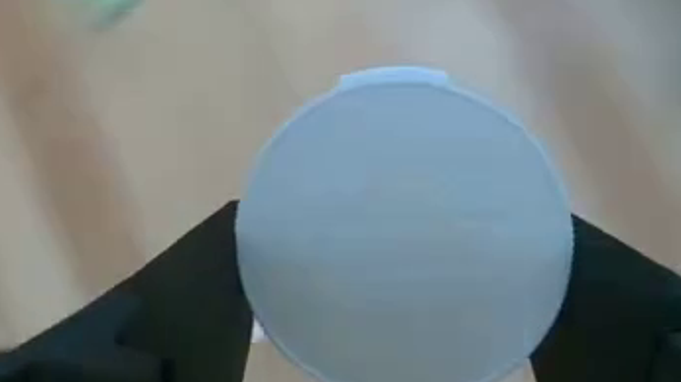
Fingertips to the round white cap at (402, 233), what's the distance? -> 27 mm
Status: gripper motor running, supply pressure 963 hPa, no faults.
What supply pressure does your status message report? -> 963 hPa
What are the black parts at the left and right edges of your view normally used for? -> They are normally used for gripping and holding objects.
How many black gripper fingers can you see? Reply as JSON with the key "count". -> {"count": 2}
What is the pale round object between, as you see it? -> It is between your two black gripper fingers.
